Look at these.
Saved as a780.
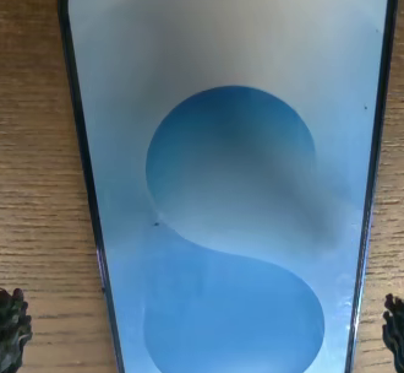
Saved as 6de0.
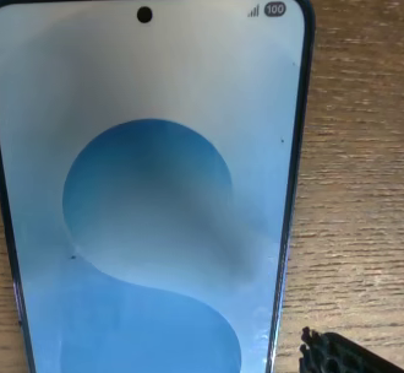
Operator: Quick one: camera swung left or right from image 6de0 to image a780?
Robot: left
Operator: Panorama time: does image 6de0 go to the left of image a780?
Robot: no
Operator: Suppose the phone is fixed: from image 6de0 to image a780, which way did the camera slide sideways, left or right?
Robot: left
